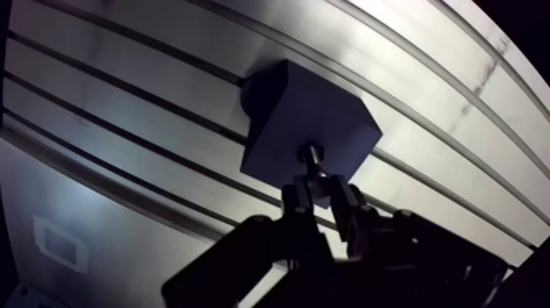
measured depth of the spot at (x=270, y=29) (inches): 9.6
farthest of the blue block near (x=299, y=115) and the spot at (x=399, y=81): spot at (x=399, y=81)
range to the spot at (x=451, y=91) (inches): 9.9
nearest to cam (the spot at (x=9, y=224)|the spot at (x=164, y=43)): spot at (x=164, y=43)
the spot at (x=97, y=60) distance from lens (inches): 10.1
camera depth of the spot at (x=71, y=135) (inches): 11.8
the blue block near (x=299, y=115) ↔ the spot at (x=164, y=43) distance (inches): 5.6
